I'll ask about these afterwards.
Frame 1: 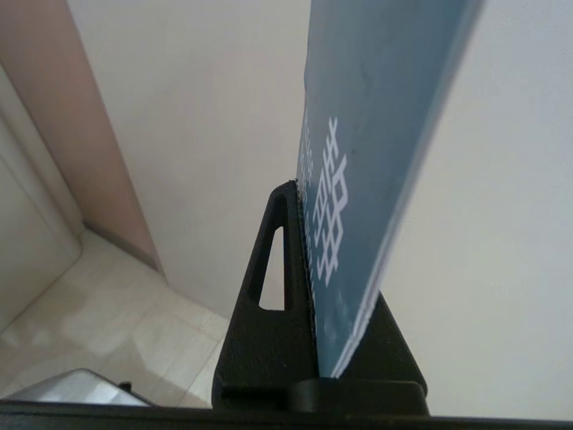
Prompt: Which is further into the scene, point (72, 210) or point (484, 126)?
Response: Point (72, 210).

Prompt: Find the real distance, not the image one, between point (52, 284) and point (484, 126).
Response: Approximately 107.1 cm.

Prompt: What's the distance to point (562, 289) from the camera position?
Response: Approximately 39.7 cm.

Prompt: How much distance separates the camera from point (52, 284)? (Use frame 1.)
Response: Approximately 98.9 cm.

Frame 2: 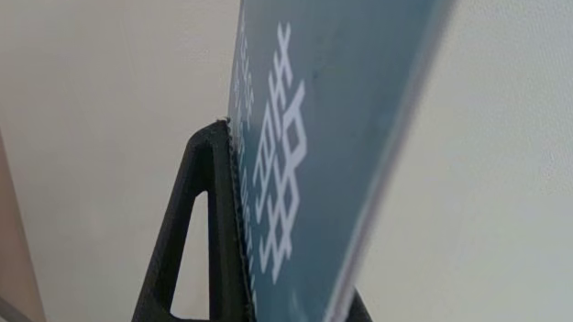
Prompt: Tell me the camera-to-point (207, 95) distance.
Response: Approximately 41.4 cm.

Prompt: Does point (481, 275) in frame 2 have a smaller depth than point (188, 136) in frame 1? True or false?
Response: True.

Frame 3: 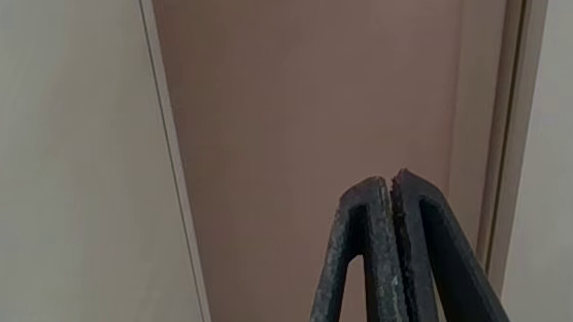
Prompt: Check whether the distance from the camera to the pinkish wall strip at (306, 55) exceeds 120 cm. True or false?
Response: False.

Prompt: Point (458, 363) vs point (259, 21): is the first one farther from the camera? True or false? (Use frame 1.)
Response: True.

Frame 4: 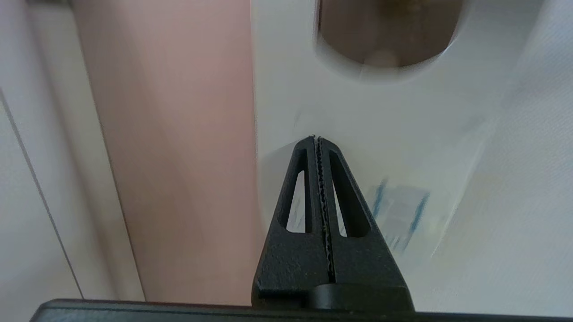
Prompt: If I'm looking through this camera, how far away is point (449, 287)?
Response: Approximately 21.5 cm.

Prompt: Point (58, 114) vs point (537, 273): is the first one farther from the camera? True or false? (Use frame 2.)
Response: True.

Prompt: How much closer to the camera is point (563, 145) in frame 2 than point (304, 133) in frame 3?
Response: 35.2 cm.

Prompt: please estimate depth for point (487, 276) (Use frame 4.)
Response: Approximately 19.9 cm.

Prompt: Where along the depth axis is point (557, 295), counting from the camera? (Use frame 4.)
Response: Approximately 18.2 cm.

